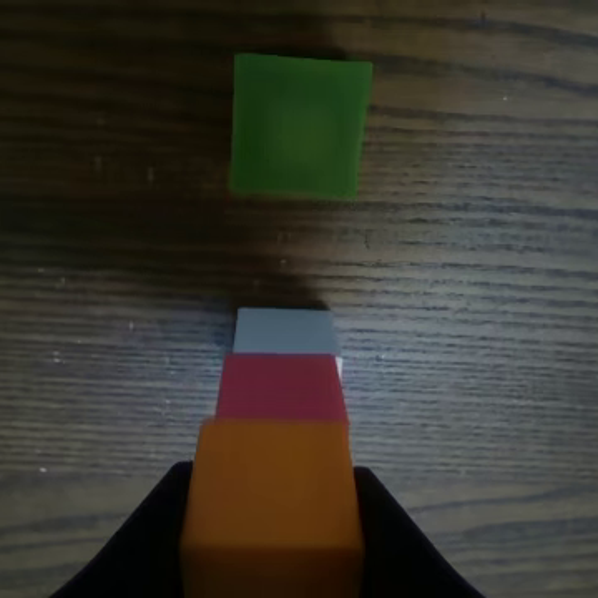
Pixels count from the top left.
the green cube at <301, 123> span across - 2.6 cm
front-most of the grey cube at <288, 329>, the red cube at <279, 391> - the red cube
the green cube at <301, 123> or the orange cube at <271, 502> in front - the orange cube
